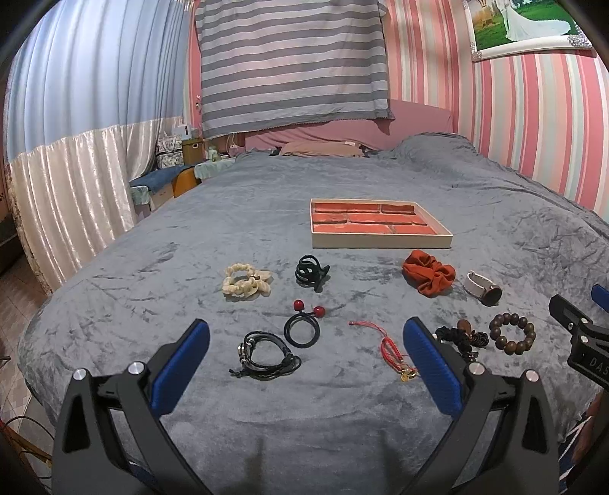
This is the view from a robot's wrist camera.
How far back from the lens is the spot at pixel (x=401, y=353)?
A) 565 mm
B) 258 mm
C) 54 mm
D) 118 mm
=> B
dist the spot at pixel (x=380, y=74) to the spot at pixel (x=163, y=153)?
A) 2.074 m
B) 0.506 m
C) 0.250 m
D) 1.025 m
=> A
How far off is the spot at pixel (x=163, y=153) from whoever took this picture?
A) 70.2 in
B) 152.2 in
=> A
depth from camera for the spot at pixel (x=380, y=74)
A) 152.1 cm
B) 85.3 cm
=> A
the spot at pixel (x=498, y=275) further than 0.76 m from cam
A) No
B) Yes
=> A
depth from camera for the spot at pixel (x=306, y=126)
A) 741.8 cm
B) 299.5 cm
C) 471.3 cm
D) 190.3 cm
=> D
